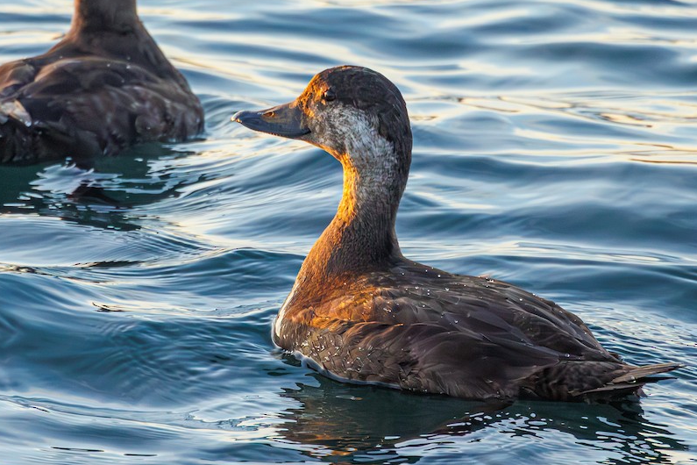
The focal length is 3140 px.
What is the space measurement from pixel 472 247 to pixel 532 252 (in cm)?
41

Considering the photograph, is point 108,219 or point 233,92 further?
point 233,92

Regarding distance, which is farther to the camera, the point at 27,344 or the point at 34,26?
the point at 34,26

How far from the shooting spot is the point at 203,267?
15.3 m

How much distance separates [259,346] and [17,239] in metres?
2.89

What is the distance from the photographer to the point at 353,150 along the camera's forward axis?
14115mm

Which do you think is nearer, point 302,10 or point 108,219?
point 108,219

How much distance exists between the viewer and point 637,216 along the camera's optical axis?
56.5ft

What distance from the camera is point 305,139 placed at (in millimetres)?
14527

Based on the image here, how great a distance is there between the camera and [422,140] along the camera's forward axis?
67.6ft

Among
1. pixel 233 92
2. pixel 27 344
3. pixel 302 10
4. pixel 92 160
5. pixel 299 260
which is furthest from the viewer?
pixel 302 10

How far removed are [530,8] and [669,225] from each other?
1008 centimetres

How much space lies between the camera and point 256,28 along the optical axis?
26187mm

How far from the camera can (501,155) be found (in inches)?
779

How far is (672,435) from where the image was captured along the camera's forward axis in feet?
37.6

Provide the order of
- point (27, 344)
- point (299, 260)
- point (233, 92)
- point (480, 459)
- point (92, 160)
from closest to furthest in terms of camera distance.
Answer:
point (480, 459)
point (27, 344)
point (299, 260)
point (92, 160)
point (233, 92)

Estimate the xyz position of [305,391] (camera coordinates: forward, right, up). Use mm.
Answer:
(12529, -171, -634)

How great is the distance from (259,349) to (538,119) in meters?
8.31

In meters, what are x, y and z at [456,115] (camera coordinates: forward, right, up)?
(21.70, 0.74, 0.81)

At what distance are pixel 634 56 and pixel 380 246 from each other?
10758 millimetres

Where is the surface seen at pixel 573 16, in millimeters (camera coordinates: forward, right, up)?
(26462, 1898, 1820)

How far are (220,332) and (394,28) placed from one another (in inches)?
495

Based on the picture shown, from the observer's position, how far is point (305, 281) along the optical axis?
1397 cm
